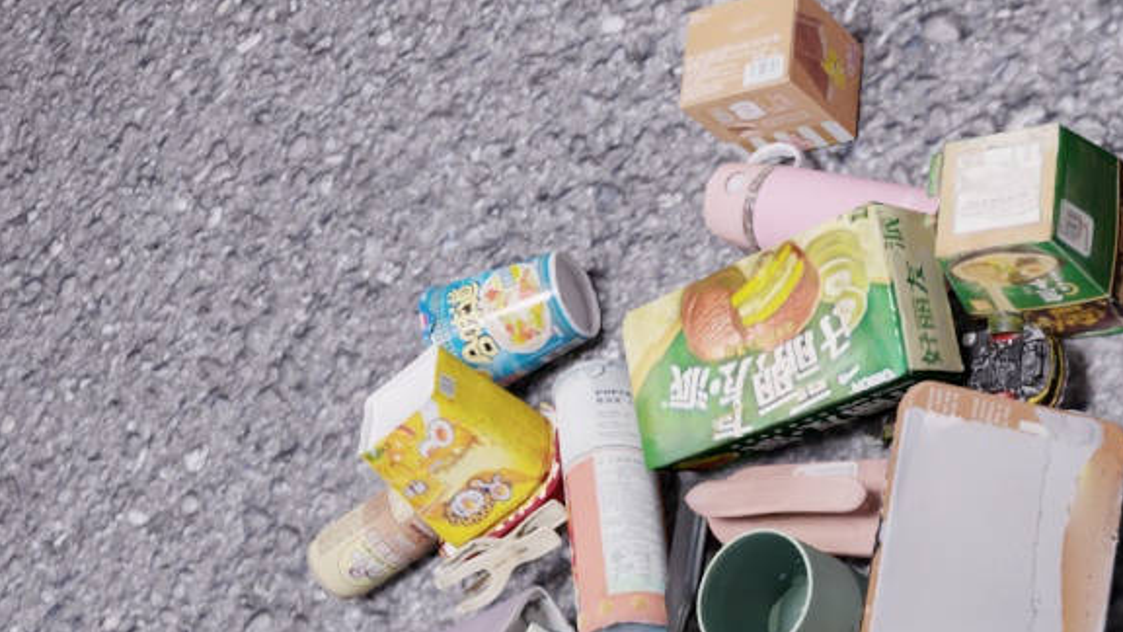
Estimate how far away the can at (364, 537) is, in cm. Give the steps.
Opposite edges: (316, 581), (414, 515)
Actual size parallel to the image plane ≈ 9.1 cm
Apparent size = √((414 − 316)² + (581 − 515)²) = 118 px
Focal length ≈ 1790 px
Depth = focal length × actual size ÷ apparent size = 1790 × 9.1 ÷ 118 = 138.0 cm
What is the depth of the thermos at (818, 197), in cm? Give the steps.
Opposite edges: (707, 180), (937, 211)
Actual size parallel to the image plane ≈ 15.9 cm
Apparent size = √((937 − 707)² + (211 − 180)²) = 232 px
Depth = focal length × actual size ÷ apparent size = 1790 × 15.9 ÷ 232 = 122.7 cm
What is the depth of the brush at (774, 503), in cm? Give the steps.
Opposite edges: (684, 499), (882, 499)
Actual size parallel to the image plane ≈ 13.0 cm
Apparent size = 882 − 684 = 198 px
Depth = focal length × actual size ÷ apparent size = 1790 × 13.0 ÷ 198 = 117.5 cm
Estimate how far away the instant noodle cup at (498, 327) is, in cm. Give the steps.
Opposite edges: (427, 344), (595, 292)
Actual size parallel to the image plane ≈ 13.2 cm
Apparent size = √((595 − 427)² + (344 − 292)²) = 176 px
Depth = focal length × actual size ÷ apparent size = 1790 × 13.2 ÷ 176 = 134.2 cm
